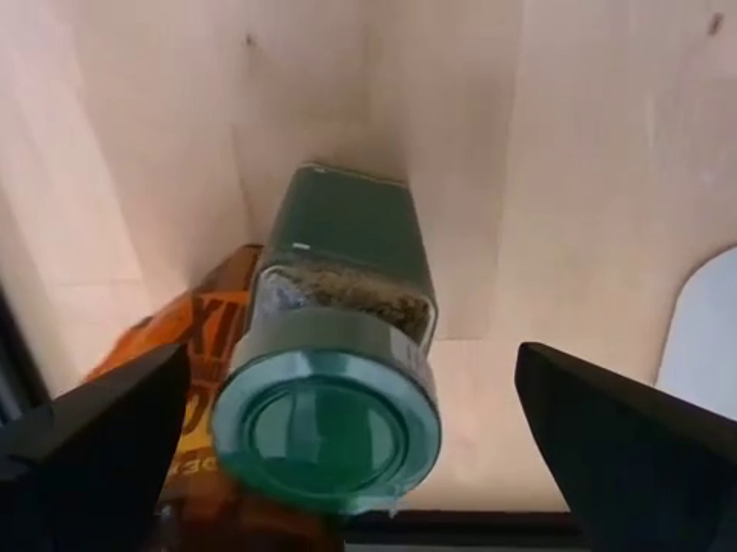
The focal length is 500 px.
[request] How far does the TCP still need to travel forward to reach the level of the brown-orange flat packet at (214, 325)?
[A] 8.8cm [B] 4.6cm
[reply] [B]
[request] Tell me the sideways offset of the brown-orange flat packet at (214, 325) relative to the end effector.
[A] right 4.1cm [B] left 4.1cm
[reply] [B]
